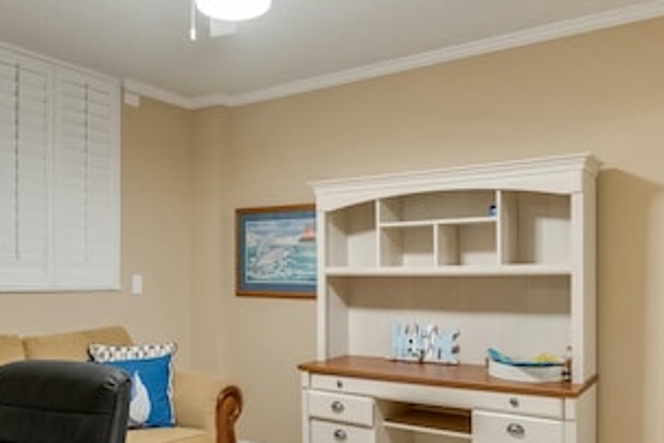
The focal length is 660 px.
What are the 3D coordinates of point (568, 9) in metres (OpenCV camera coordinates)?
(1.08, -0.97, 3.30)

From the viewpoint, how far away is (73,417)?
147 centimetres

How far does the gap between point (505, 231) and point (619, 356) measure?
788 mm

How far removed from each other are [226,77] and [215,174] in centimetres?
70

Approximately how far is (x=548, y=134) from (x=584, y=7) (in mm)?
597

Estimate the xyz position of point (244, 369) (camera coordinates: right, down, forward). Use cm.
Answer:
(-60, 100, 435)

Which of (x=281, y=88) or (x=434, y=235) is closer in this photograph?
(x=434, y=235)

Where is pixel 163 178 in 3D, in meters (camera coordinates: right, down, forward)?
(-1.15, -0.28, 4.42)

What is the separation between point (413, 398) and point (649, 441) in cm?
109

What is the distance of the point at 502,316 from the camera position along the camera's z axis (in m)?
3.50

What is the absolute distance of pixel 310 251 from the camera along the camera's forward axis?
4152 millimetres

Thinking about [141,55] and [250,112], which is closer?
[141,55]

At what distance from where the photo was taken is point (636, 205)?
3247 mm

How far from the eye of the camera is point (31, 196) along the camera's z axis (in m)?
3.56

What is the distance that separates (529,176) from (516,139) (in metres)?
0.47

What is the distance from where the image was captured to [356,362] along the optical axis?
3638mm

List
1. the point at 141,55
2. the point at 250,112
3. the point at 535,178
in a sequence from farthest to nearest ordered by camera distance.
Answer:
the point at 250,112 > the point at 141,55 > the point at 535,178

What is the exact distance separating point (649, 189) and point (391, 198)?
1218mm

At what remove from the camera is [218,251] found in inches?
177

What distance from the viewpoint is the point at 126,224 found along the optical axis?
411cm

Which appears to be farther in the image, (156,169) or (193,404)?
(156,169)

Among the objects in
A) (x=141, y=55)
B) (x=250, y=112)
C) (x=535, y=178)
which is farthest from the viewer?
(x=250, y=112)

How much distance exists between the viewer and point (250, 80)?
13.9ft
